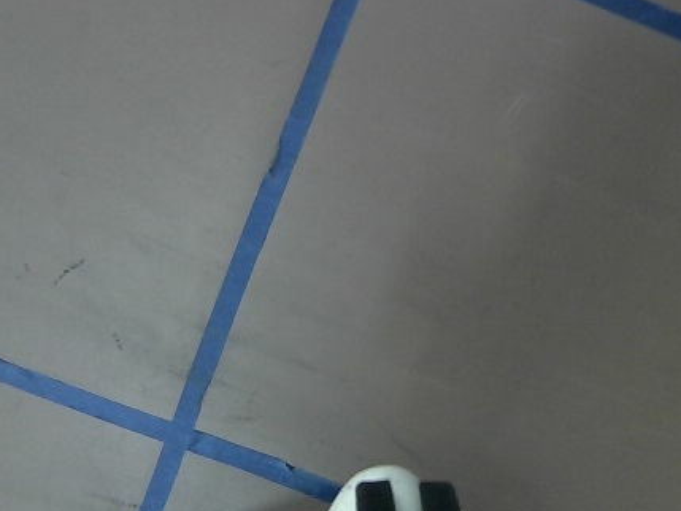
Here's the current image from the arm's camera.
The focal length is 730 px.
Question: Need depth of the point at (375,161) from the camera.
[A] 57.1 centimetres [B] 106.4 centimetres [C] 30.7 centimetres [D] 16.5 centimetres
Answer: C

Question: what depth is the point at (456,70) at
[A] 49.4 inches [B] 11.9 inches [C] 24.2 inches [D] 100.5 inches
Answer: B

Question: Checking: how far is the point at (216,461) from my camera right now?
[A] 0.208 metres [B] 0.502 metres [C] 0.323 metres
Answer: C

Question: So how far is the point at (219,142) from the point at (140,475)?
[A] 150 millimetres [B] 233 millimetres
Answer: A

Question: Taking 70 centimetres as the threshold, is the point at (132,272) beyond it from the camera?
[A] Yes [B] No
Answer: B

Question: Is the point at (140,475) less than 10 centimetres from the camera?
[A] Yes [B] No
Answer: B

